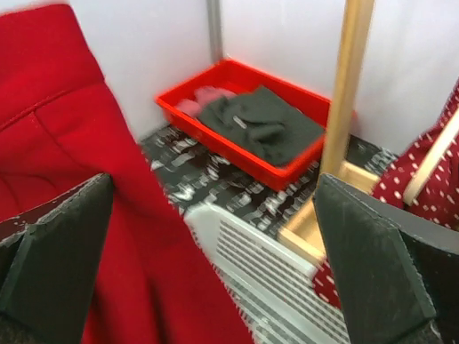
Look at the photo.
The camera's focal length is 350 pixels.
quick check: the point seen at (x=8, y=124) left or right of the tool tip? Hmm, left.
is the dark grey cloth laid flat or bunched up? It's bunched up in a loose, crumpled pile.
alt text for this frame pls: Wrist camera view of a robot gripper by hanging red fabric, with a tray of crumpled cloth behind.
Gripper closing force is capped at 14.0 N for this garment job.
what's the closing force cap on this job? 14.0 N
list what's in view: Red fabric on the left, a red tray with cloth in it, a white slatted rack, a wooden post, dark red patterned fabric on the right, a black and white speckled surface and two dark gripper fingers.
